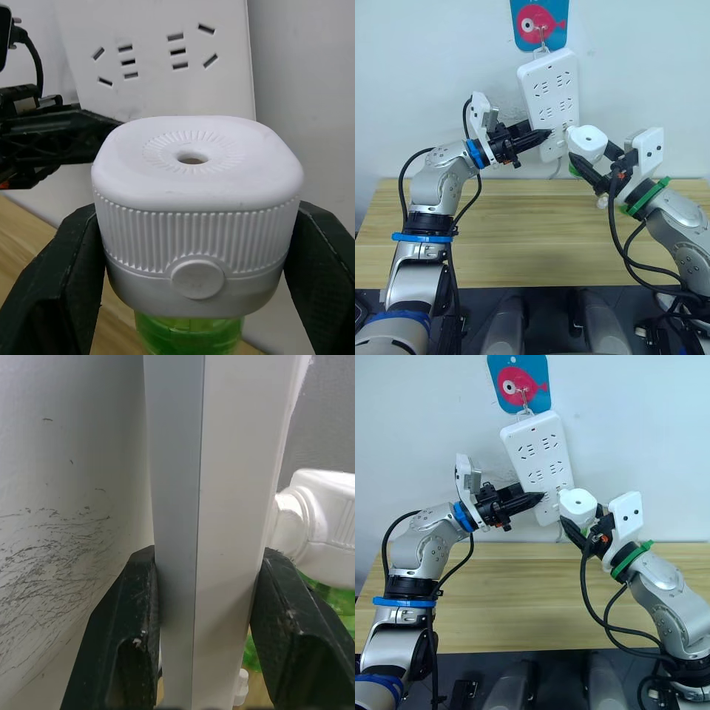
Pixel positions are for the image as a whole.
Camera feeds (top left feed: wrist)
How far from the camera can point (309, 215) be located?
7.9cm

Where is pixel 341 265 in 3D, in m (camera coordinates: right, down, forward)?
(0.036, 0.019, 0.064)

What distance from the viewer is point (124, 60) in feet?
0.446

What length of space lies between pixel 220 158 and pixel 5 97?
0.136 meters

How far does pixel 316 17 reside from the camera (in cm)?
14.9

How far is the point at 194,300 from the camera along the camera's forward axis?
0.074 meters

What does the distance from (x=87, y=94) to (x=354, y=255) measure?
0.432 ft

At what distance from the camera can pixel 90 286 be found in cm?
7.3

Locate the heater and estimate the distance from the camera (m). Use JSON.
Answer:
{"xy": [196, 214], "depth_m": 0.063}

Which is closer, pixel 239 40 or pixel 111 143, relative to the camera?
pixel 111 143

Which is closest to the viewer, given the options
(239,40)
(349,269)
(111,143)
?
(349,269)

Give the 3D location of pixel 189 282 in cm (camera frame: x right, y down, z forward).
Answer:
(0.3, 2.5, 7.0)

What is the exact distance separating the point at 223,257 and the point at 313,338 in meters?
0.033

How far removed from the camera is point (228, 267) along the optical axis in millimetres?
70

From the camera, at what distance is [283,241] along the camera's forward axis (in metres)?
0.074

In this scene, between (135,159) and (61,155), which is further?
(61,155)

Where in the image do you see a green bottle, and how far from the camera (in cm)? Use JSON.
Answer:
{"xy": [188, 335], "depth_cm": 8.7}

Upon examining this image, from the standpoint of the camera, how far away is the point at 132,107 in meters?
0.143
